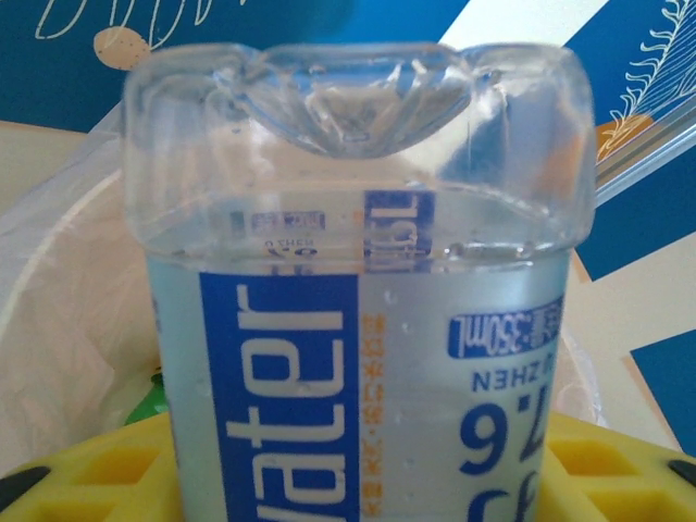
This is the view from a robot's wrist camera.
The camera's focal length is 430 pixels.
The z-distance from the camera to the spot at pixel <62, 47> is 0.283 m.
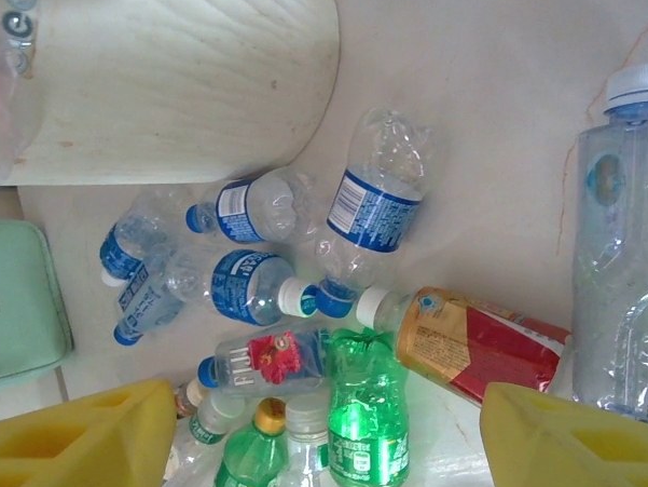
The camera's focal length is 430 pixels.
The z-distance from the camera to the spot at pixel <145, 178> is 0.303 m.
